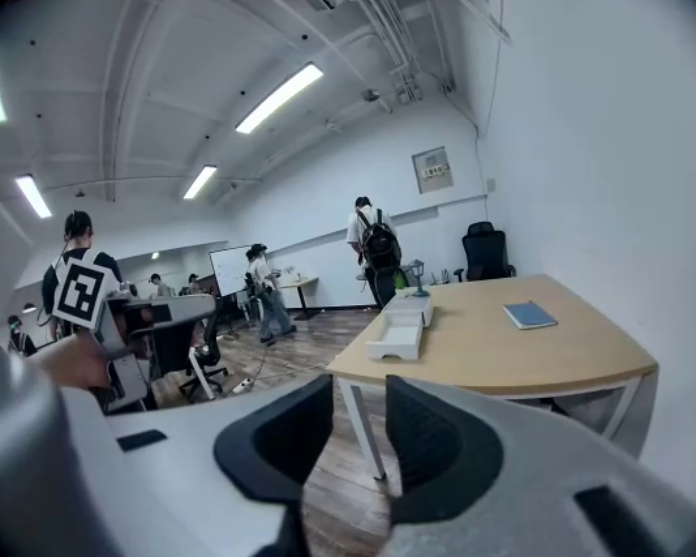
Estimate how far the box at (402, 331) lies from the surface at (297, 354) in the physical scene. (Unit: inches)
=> 79.3 in
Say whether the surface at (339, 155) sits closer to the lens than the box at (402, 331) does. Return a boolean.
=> False
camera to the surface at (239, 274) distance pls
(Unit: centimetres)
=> 389.9 cm
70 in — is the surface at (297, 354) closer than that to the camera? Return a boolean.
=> False
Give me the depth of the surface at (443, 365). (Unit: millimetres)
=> 512 mm
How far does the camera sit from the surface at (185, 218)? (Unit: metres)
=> 3.875 m
